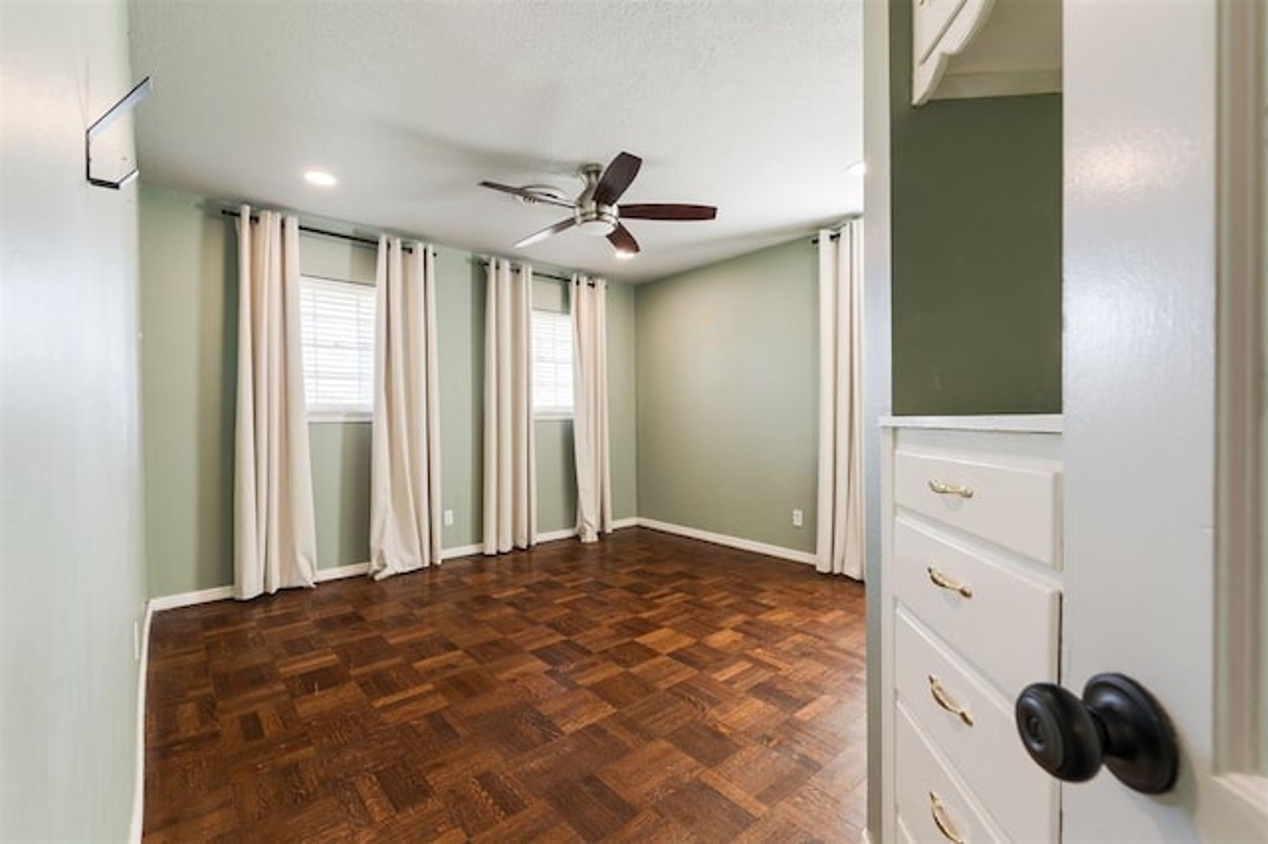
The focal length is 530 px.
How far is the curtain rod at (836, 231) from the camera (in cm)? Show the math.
Opposite edges: (813, 234), (860, 221)
Actual span ≈ 33.8 cm
Span in the image = sqrt((860 - 813)^2 + (234 - 221)^2) = 49 px
Depth = focal length * actual span / span in the image = 530 * 33.8 / 49 = 365.6 cm
